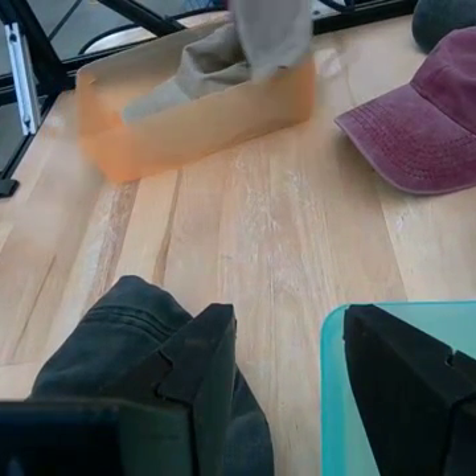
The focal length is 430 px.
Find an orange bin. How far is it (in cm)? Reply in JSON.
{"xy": [135, 150], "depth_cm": 43.5}
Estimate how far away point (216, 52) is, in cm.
47.8
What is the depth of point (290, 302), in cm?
31.4
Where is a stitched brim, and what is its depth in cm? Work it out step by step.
Pixel: (426, 154)
Edges: (406, 190), (449, 118)
Apparent size = √((449 - 406)² + (190 - 118)²) = 84 px
Real size ≈ 6.9 cm
Distance = focal length · real size / apparent size = 430 · 6.9 / 84 = 35.3 cm
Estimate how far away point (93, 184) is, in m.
0.471
